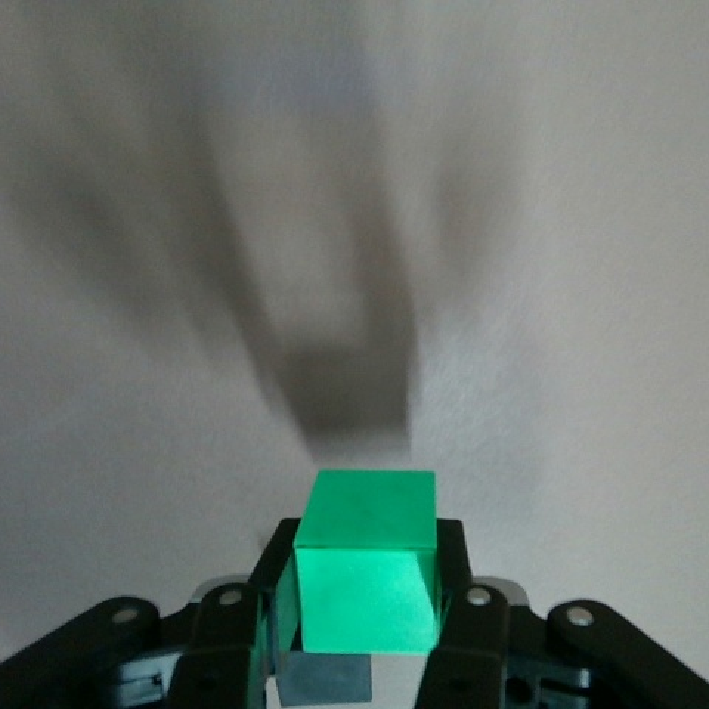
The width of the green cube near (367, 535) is 3.2 cm.
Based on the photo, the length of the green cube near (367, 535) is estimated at 4.5 cm.
